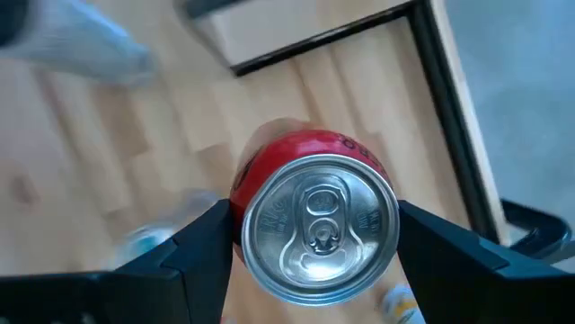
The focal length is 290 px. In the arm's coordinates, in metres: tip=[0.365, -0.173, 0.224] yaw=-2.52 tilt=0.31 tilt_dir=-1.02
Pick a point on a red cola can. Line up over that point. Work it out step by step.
Red cola can: pixel (316, 211)
Where the gripper would land: (320, 212)
Gap right in the picture ≈ -0.003 m
Gap up in the picture ≈ 0.005 m
Picture right, in the arm's axes = (cos(yaw), sin(yaw)) = (cos(-2.52), sin(-2.52)) = (-0.813, -0.582)
Picture up, in the arm's axes = (-sin(yaw), cos(yaw)) = (0.582, -0.813)
Move = gap right × picture right + gap up × picture up = -0.003 × (-0.813, -0.582) + 0.005 × (0.582, -0.813) = (0.005, -0.002) m
New position = tip + move = (0.365, -0.173) + (0.005, -0.002) = (0.370, -0.175) m
Length of the move = √(0.005² + (-0.002)²) = 0.005 m
Already lined up (within 0.02 m)? 0.005 < 0.02, so yes
